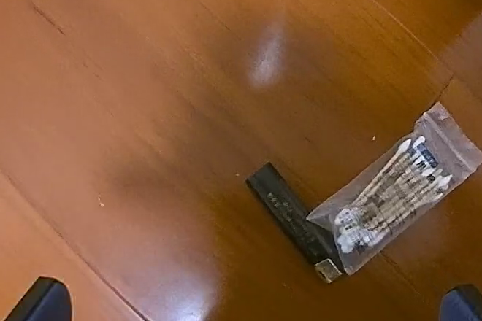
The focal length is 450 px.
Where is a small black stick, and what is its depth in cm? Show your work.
Position in the image: (292, 222)
Opposite edges: (257, 170), (341, 276)
Span in pixels = sqrt((341 - 257)^2 + (276 - 170)^2) = 135 px
True span: about 8.6 cm
Depth = focal length * true span / span in pixels = 450 * 8.6 / 135 = 28.7 cm
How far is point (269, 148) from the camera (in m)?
0.300
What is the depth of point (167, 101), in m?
0.302
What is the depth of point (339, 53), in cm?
30.9
